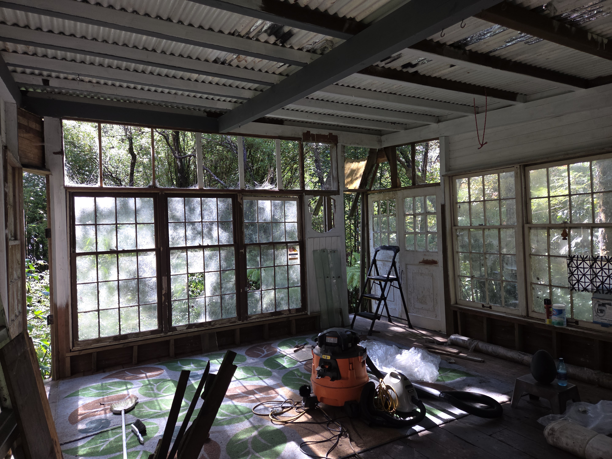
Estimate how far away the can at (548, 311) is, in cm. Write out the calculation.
Edge pixels: (547, 298), (549, 324)
Actual size: about 27.0 cm
Size in pixels = sqrt((549 - 547)^2 + (324 - 298)^2) = 26 px
Focal length: about 410 px
Distance from the camera = focal length * actual size / size in pixels = 410 * 27.0 / 26 = 425.8 cm
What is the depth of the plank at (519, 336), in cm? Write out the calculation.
Edge pixels: (518, 323), (519, 350)
Actual size: about 31.0 cm
Size in pixels = sqrt((519 - 518)^2 + (350 - 323)^2) = 27 px
Distance from the camera = focal length * actual size / size in pixels = 410 * 31.0 / 27 = 470.7 cm
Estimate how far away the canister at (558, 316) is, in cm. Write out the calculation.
Edge pixels: (559, 303), (558, 326)
Actual size: about 23.0 cm
Size in pixels = sqrt((559 - 558)^2 + (326 - 303)^2) = 23 px
Distance from the camera = focal length * actual size / size in pixels = 410 * 23.0 / 23 = 410.0 cm
